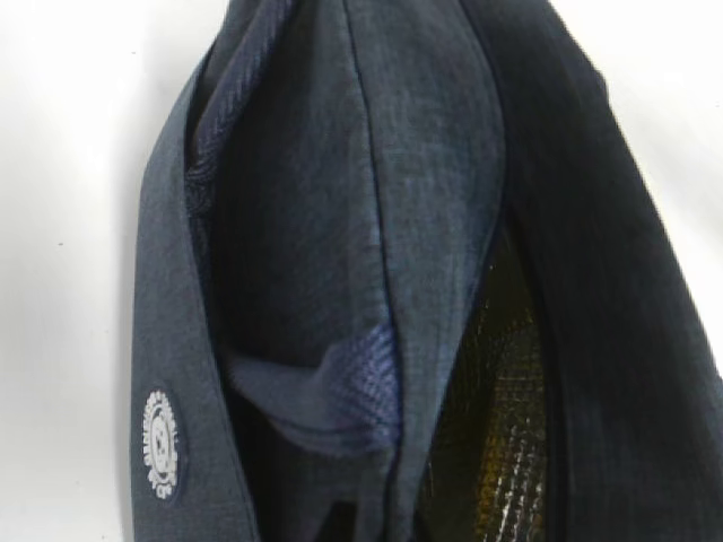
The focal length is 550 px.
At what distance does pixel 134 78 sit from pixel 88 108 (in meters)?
0.033

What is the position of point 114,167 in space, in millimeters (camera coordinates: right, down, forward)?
(-127, -45, 288)

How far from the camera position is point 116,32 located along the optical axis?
1.057 feet

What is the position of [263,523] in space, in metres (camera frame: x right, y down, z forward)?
(-0.024, 0.067, 0.139)

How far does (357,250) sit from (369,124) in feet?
0.088

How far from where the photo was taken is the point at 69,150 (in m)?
0.283

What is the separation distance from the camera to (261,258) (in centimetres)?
14.9

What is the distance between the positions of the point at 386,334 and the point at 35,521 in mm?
197

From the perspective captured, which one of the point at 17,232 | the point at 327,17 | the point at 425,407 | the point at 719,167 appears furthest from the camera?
the point at 719,167

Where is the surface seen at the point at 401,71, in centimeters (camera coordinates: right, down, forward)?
(0.9, -4.0, 12.2)

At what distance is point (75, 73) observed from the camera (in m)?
0.301

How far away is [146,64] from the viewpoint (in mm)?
320

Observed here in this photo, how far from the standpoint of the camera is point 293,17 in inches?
5.71

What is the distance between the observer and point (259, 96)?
15.7cm

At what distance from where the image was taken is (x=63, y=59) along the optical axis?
0.302m

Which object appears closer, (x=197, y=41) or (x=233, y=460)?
(x=233, y=460)

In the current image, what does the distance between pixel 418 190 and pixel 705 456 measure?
83 millimetres

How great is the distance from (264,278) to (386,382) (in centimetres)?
5.9

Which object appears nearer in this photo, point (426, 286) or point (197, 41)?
point (426, 286)

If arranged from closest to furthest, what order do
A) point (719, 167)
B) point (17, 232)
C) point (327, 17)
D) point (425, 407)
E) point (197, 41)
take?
point (425, 407) < point (327, 17) < point (17, 232) < point (197, 41) < point (719, 167)

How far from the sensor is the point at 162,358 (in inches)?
7.25

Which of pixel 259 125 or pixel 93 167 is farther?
pixel 93 167

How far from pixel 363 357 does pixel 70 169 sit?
0.783 feet
